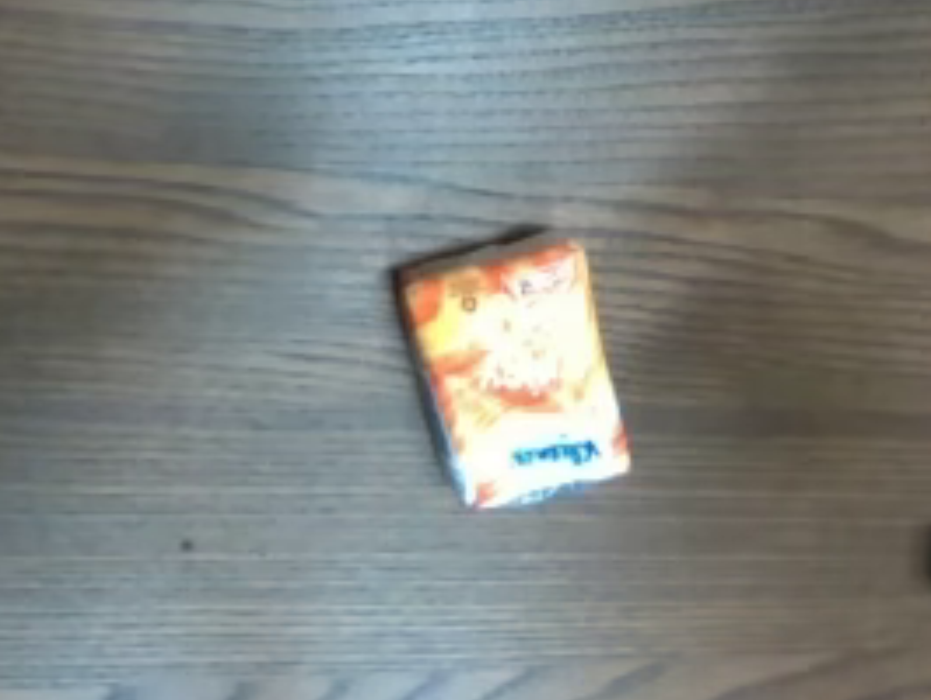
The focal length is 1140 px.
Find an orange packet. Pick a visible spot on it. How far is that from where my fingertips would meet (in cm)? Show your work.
Where the fingertips would meet: at (467, 601), depth ≈ 9.5 cm
Orange packet: at (498, 302), depth ≈ 32.5 cm
Ahead = object depth - fingertip depth = 32.5 - 9.5 = 23.0 cm
Right of the fingertips ≈ 0.7 cm
Down from the fingertips ≈ -0.4 cm
Total distance = √(ahead² + right² + down²) = √(23.0² + 0.7² + (-0.4)²) = 23.0 cm
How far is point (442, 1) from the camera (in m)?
0.338
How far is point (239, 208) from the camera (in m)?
0.333
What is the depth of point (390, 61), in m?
0.337
